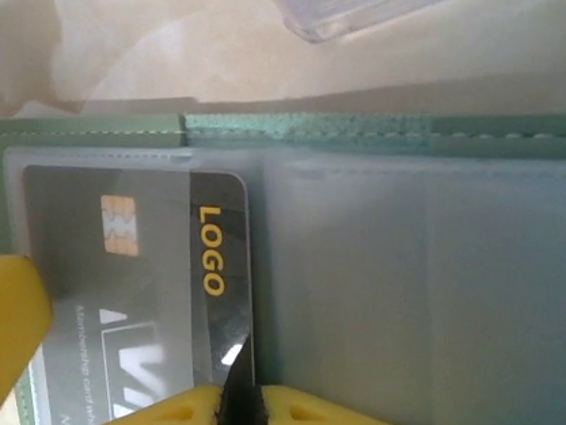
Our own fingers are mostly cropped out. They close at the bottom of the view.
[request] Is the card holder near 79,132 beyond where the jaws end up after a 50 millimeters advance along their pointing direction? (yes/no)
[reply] no
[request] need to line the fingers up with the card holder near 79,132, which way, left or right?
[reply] left
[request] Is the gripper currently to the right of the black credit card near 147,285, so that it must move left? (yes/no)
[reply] yes
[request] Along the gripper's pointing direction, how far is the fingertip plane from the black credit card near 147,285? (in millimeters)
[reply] 13 millimeters
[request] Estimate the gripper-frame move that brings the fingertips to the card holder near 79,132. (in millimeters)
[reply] left: 31 millimeters, then up: 41 millimeters, then forward: 29 millimeters
